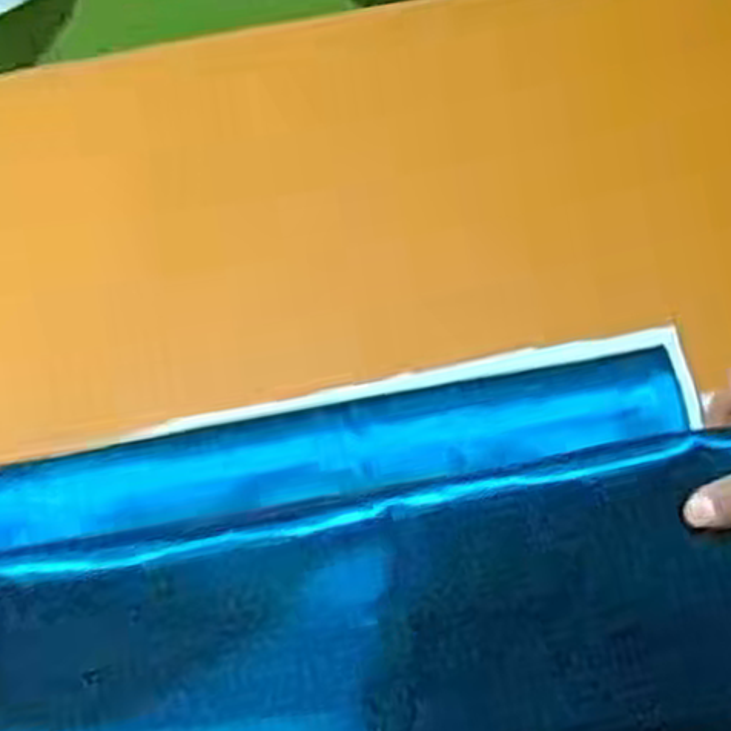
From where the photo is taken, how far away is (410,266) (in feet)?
2.257

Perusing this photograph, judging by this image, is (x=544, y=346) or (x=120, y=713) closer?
(x=120, y=713)

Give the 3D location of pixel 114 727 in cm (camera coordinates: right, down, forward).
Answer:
(-10.0, 14.5, 49.9)

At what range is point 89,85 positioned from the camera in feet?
2.247

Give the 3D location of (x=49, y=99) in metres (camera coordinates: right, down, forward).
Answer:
(-0.183, -0.156, 0.686)

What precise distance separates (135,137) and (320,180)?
11.1 cm

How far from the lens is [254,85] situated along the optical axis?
0.684 meters

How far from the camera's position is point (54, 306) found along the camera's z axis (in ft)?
2.258

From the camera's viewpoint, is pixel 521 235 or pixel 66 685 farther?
pixel 521 235

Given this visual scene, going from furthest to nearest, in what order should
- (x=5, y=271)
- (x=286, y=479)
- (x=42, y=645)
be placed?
(x=5, y=271), (x=286, y=479), (x=42, y=645)

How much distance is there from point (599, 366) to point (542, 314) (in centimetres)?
4.5

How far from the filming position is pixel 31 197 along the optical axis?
27.15 inches

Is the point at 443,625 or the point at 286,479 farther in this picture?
the point at 286,479

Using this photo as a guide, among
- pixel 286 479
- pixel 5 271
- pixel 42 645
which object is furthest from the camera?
pixel 5 271

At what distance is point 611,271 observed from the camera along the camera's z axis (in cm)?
66.0

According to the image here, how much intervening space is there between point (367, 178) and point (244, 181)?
0.072 m

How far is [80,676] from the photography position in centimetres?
48.4

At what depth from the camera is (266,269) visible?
694 mm

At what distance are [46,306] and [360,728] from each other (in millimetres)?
317

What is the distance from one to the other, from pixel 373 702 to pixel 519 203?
0.994 ft

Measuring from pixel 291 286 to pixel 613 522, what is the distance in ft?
0.921

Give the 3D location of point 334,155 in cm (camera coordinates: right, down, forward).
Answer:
(-1.8, -12.5, 68.7)

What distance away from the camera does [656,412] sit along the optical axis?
62.9 cm
